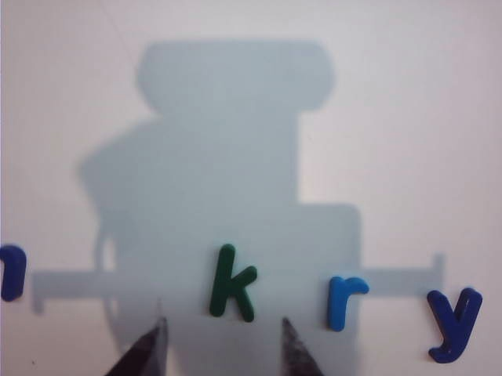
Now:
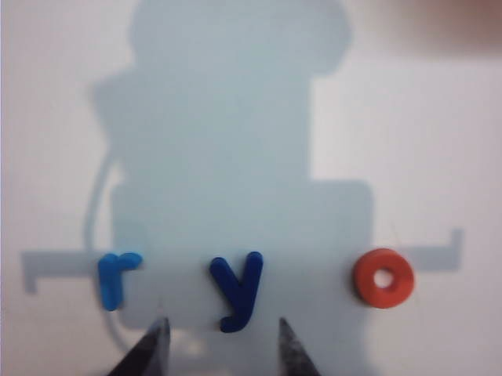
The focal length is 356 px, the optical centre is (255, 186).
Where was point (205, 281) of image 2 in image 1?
[422, 309]
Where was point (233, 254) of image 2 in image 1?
[451, 285]
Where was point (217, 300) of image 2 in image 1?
[430, 328]
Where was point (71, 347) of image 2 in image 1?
hidden
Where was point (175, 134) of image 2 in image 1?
[415, 169]
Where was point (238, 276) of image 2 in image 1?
[454, 307]
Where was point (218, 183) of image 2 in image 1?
[447, 218]
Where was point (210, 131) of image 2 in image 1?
[447, 170]
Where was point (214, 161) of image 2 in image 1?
[446, 197]
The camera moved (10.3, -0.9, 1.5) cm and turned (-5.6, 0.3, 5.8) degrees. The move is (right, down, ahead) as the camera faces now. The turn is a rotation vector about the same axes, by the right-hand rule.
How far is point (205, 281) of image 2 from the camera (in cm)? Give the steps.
Same point in image 1: (422, 309)
Lens distortion: small
Without the rotation = (422, 309) rotated by (5.6, -0.3, -5.8) degrees = (425, 254)
Disparity in x = 425 - 205 = 220 px
Pixels from centre = 425 - 255 = 170 px
Depth = (focal length × move right - pixels from centre × move ahead) / disparity = (356 × 10.3 - 170 × 1.5) / 220 = (3666.8 - 255) / 220 = 3411.8 / 220 = 15.5 cm
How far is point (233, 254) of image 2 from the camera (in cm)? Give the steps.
Same point in image 1: (451, 285)
Lens distortion: small
Without the rotation = (451, 285) rotated by (5.6, -0.3, -5.8) degrees = (452, 229)
Disparity in x = 452 - 233 = 219 px
Pixels from centre = 452 - 255 = 197 px
Depth = (focal length × move right - pixels from centre × move ahead) / disparity = (356 × 10.3 - 197 × 1.5) / 219 = (3666.8 - 295.5) / 219 = 3371.3 / 219 = 15.4 cm
